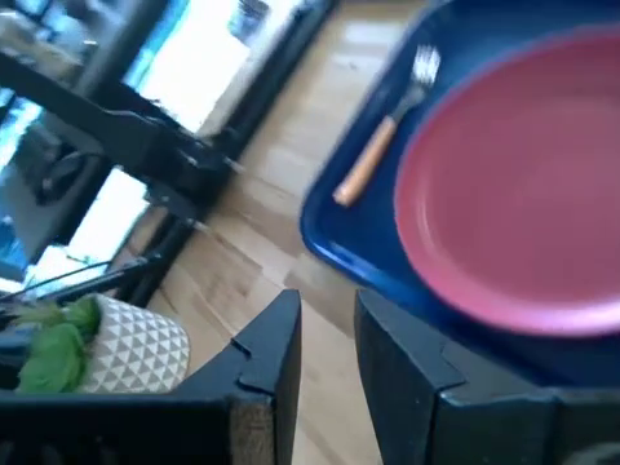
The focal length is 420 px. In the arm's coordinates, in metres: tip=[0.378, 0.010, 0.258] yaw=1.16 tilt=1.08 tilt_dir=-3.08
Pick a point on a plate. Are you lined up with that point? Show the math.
Plate: pixel (547, 199)
Spot straight below the gripper: (559, 414)
Error right in the picture ≈ 0.037 m, ignoring height (the point only appears left of the landing spot because of the viewpoint)
Error up in the picture ≈ 0.158 m
Picture right, in the arm's axes = (cos(yaw), sin(yaw)) = (cos(1.16), sin(1.16)) = (0.399, 0.917)
Picture up, in the arm's axes = (-sin(yaw), cos(yaw)) = (-0.917, 0.399)
Move = error right × picture right + error up × picture up = 0.037 × (0.399, 0.917) + 0.158 × (-0.917, 0.399) = (-0.130, 0.097) m
Target = tip + move = (0.378, 0.010) + (-0.130, 0.097) = (0.248, 0.107) m
Distance to move = √((-0.130)² + 0.097²) = 0.162 m
Lined up (within 0.02 m)? 0.162 ≥ 0.02, so no
